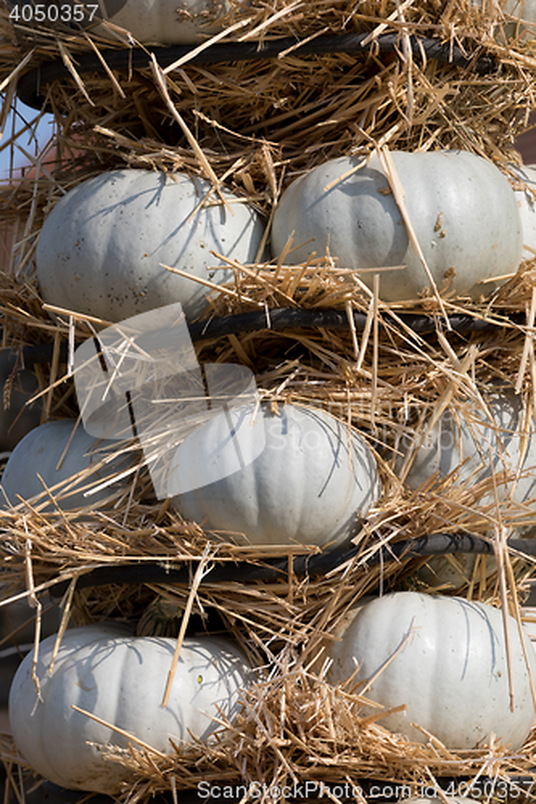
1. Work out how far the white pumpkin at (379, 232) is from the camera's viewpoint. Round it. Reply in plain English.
I'd estimate 46 inches.
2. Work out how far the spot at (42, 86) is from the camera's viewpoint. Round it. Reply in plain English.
I'd estimate 51 inches.
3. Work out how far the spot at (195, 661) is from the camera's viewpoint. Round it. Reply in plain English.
I'd estimate 45 inches.
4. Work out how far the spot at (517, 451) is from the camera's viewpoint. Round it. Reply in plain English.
I'd estimate 48 inches.
